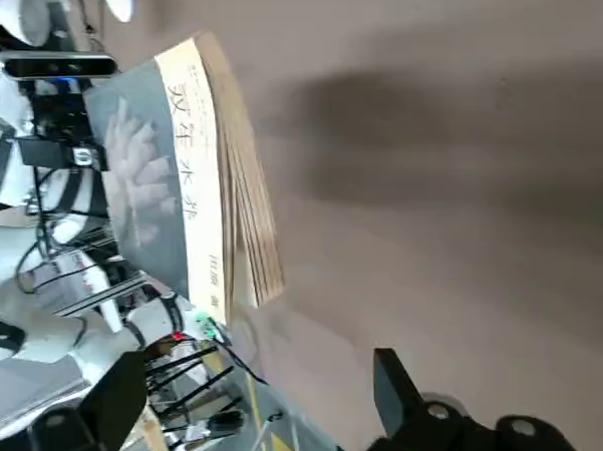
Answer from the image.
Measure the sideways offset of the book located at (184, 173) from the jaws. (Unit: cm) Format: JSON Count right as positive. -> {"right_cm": -6.4}
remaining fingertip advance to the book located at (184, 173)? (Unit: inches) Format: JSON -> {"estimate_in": 5.2}
